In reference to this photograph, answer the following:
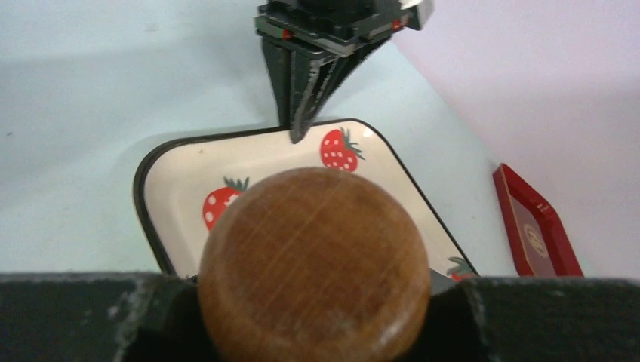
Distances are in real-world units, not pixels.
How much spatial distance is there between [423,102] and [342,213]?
1.732 feet

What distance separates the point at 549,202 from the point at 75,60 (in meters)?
0.705

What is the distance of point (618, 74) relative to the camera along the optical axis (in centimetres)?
48.6

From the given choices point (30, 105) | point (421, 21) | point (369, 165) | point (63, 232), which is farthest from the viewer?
point (369, 165)

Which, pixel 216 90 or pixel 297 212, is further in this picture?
pixel 216 90

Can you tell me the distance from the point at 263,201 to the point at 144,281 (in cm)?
3.3

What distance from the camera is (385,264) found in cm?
6.3

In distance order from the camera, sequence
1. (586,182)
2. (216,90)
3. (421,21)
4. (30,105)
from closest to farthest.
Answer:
1. (30,105)
2. (216,90)
3. (421,21)
4. (586,182)

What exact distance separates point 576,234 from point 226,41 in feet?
2.273

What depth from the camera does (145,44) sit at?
0.835 ft

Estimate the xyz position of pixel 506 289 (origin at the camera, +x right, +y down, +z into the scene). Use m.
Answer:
(0.024, 0.014, 0.042)

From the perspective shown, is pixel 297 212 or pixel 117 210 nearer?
pixel 297 212

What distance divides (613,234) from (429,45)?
1.572 feet

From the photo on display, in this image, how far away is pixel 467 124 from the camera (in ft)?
2.047

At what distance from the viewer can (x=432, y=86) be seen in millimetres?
625

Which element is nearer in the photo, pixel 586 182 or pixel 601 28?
pixel 601 28

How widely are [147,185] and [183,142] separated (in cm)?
4.3

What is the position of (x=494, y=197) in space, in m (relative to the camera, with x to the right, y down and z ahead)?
(0.271, 0.025, 0.509)

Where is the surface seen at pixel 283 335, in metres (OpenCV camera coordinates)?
(-0.007, 0.026, 0.055)

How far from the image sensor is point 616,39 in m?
0.471

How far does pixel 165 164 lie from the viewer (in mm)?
196

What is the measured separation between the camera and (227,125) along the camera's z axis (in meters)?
0.260

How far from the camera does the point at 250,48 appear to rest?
1.102 feet
